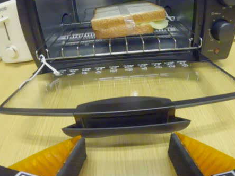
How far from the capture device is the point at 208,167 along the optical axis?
87 mm

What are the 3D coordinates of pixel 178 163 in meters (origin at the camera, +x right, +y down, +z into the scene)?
(0.045, 0.068, 0.116)

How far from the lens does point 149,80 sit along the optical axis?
0.243 metres

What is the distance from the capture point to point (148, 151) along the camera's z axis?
0.149m

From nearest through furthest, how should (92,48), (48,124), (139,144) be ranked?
1. (139,144)
2. (48,124)
3. (92,48)

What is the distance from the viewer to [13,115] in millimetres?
205

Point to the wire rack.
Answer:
(112, 44)

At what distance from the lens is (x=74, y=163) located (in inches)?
4.57

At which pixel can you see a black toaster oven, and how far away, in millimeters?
(218, 9), 182 millimeters

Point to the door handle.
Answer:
(125,115)

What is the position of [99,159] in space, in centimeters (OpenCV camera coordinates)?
(-1.7, 7.5, 14.7)

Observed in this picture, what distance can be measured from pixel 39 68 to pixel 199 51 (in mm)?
244

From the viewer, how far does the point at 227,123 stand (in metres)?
0.158

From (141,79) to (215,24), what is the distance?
13.9cm

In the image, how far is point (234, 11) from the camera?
0.589ft

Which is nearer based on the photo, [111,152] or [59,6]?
[111,152]

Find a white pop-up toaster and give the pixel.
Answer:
(9, 30)

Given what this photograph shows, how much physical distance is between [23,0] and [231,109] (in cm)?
30.9

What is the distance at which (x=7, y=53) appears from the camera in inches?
12.20

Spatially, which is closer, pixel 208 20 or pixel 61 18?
pixel 208 20

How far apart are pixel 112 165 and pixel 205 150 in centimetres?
8.0
